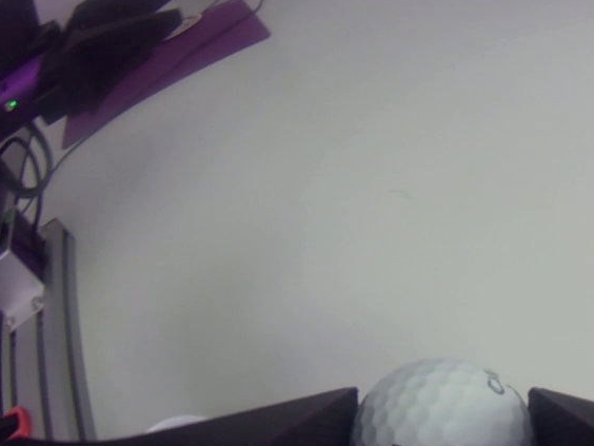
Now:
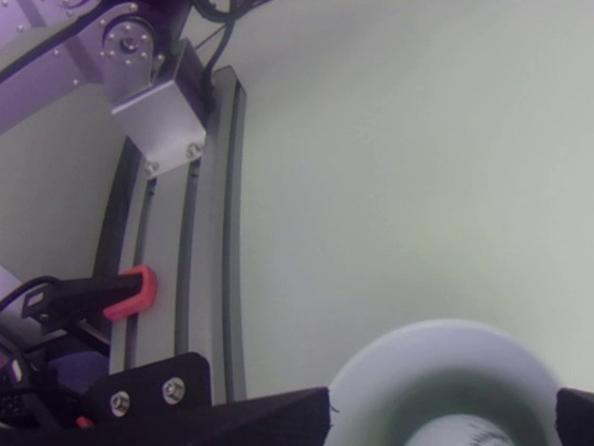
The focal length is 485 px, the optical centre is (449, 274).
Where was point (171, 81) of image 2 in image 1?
[7, 250]
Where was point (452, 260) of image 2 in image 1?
[233, 356]
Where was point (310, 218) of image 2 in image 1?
[131, 342]
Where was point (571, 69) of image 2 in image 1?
[323, 156]
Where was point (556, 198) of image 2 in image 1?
[308, 283]
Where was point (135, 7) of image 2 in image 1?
out of view
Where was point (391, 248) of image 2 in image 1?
[189, 355]
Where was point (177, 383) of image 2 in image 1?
out of view
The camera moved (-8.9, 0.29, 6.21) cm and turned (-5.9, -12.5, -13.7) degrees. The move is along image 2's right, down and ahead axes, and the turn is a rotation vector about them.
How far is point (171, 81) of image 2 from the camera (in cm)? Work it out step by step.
In image 1: (7, 250)
Lens distortion: too large to triangulate
Depth ≈ 27.0 cm
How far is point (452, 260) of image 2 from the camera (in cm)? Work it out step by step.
In image 1: (233, 356)
Lens distortion: too large to triangulate
Depth ≈ 28.5 cm
